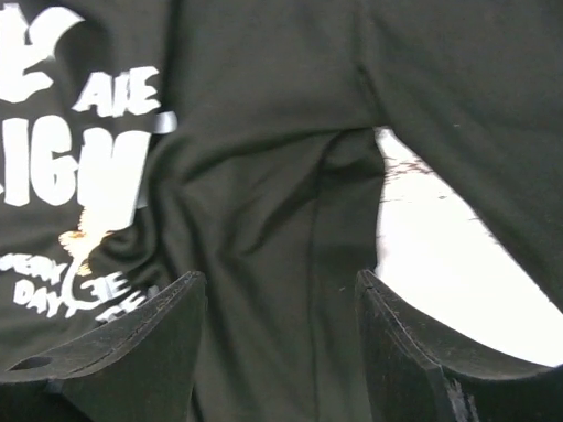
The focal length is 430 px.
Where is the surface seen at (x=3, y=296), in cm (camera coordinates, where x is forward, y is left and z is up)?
(25.5, 16.3, -5.1)

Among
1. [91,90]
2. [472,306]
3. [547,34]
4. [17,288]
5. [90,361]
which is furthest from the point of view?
[17,288]

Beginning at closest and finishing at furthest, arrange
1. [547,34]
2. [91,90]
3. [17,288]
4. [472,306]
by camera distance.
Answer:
[547,34]
[472,306]
[91,90]
[17,288]

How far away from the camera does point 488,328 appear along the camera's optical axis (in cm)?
18.8

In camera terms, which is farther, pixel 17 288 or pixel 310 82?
pixel 17 288

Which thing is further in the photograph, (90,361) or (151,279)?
(151,279)

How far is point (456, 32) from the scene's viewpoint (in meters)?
0.167

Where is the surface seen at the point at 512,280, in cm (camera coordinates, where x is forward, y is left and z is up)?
(18.2, -10.0, -3.0)

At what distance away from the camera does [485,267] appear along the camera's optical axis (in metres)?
0.185

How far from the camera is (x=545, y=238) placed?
164 mm

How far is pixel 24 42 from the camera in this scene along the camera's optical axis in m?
0.227

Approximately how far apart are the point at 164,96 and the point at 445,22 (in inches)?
5.05

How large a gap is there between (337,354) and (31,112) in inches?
7.92

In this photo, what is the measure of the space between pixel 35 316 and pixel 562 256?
10.64 inches

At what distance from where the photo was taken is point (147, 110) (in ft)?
0.654

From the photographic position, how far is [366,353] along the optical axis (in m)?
0.126

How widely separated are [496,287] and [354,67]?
112 mm

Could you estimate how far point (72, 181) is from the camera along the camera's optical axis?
9.04 inches

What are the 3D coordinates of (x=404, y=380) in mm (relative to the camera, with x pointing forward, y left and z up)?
(81, -24, -32)

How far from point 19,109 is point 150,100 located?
87 mm

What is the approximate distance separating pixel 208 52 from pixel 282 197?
7.4cm

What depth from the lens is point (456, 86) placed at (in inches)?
6.59

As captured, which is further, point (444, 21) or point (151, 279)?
point (151, 279)
